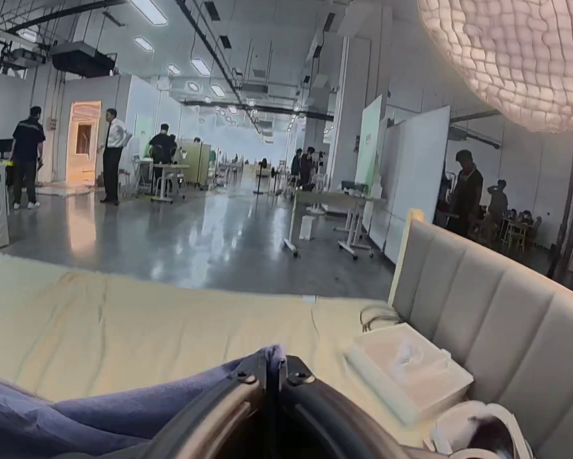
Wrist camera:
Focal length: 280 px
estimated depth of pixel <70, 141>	588 cm
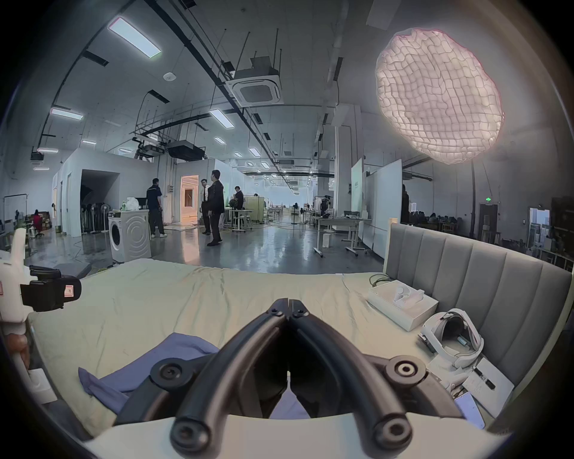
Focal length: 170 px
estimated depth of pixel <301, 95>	473 cm
